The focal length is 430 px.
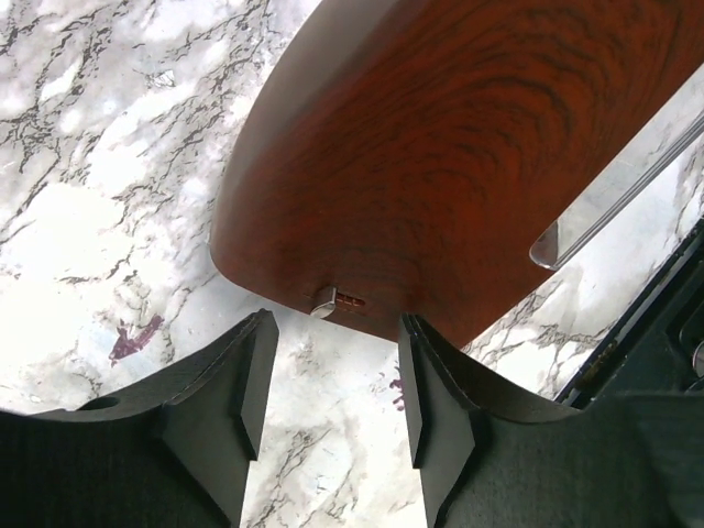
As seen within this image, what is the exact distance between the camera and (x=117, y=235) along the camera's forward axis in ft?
0.60

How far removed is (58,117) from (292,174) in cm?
12.4

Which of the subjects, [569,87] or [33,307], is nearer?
[569,87]

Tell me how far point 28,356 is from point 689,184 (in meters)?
0.39

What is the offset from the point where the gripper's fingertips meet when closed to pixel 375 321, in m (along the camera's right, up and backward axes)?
(0.014, -0.001, -0.012)

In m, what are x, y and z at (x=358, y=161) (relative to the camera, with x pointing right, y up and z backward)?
(0.001, 0.026, -0.103)

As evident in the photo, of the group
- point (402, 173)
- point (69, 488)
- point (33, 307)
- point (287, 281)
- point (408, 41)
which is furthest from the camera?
point (33, 307)

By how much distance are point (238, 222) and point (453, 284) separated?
0.226 ft

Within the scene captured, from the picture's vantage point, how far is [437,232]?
119 mm

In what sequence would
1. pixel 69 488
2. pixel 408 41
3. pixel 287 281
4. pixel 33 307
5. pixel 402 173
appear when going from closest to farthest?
pixel 69 488, pixel 408 41, pixel 402 173, pixel 287 281, pixel 33 307

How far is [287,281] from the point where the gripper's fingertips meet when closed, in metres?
0.02

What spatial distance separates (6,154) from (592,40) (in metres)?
0.20

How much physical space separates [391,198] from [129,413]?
75 millimetres

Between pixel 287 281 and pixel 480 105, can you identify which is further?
pixel 287 281

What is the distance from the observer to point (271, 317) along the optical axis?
15.0 cm

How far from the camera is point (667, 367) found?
0.30 meters

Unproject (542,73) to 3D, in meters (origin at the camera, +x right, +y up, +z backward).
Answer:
(0.036, 0.038, -0.082)

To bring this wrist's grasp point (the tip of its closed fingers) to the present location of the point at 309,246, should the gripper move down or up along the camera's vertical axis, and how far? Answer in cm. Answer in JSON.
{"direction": "up", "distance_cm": 2.6}

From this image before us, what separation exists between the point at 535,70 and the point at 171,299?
0.17 meters

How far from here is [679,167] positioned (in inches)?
11.01

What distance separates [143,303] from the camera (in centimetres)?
18.8

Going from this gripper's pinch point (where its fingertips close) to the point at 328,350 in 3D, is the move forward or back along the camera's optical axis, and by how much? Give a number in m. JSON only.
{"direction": "forward", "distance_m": 0.069}

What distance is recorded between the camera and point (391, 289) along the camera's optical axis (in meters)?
0.14

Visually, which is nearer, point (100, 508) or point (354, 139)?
point (100, 508)

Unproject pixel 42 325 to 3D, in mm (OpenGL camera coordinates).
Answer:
(-130, -23, -177)

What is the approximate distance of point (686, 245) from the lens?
0.29 meters

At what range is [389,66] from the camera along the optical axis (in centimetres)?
8.5
